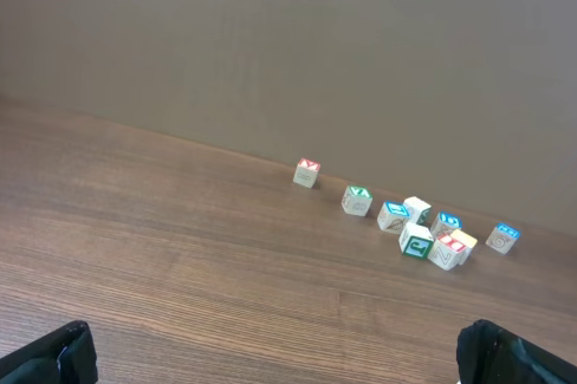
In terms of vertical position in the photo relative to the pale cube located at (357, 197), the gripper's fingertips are further down.
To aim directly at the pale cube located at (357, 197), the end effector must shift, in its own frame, down.
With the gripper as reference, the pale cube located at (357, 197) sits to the right.
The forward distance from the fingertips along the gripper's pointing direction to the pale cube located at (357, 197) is 0.407 m.
